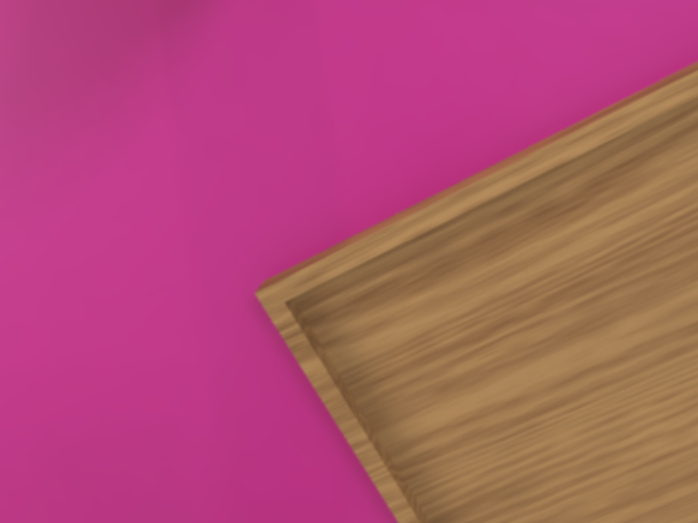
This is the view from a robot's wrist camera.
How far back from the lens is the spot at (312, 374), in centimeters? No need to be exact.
27 cm.
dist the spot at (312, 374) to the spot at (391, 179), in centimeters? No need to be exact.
8 cm.
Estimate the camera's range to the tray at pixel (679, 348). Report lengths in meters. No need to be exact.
0.26 m.
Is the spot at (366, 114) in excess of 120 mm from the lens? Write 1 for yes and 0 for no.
1
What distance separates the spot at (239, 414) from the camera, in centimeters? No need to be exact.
30 cm.
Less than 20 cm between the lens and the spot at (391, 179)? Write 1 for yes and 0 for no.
0
